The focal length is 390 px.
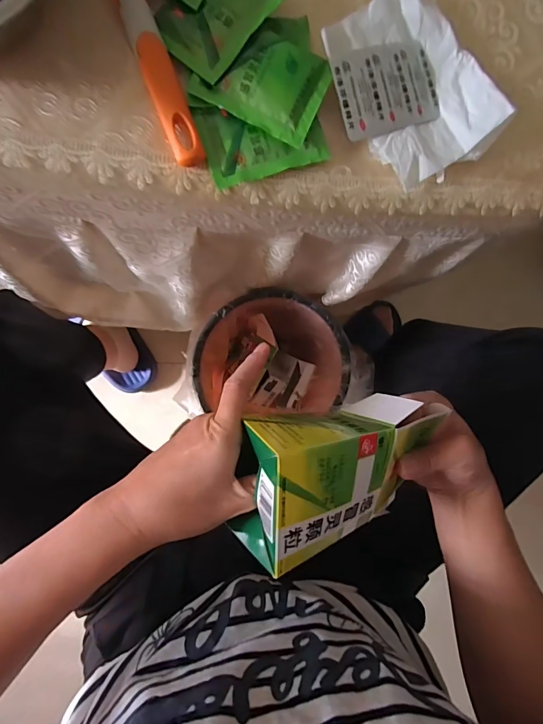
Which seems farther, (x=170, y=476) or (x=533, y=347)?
(x=533, y=347)

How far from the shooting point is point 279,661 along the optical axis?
0.23 metres

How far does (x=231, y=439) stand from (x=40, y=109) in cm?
24.9

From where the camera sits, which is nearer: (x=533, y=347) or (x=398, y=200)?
(x=398, y=200)

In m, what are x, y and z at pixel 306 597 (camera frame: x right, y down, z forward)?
(0.026, 0.175, 0.290)

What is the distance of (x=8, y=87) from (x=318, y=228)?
0.799ft

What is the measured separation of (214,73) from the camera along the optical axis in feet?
0.84

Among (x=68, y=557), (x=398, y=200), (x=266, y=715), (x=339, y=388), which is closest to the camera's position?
(x=266, y=715)

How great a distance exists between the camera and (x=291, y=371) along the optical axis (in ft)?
2.12

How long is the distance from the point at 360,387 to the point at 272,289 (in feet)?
0.62

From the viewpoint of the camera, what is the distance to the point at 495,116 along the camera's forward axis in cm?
27.7

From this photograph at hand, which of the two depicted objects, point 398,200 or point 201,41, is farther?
point 398,200

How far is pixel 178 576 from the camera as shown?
331 mm

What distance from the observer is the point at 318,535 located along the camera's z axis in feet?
0.83

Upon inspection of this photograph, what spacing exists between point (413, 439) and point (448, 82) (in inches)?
10.44

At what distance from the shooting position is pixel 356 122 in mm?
276

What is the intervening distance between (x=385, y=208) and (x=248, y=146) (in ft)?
0.37

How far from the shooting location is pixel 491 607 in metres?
0.30

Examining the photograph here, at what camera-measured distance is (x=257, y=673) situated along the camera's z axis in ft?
0.71

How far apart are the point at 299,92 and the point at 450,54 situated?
0.401 ft

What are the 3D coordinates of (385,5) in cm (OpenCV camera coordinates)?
(7.9, -24.9, 27.2)

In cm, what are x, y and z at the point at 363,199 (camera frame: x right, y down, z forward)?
(7.0, -12.4, 29.7)

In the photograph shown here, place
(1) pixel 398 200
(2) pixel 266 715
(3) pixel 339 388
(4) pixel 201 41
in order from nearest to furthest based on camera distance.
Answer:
1. (2) pixel 266 715
2. (4) pixel 201 41
3. (1) pixel 398 200
4. (3) pixel 339 388
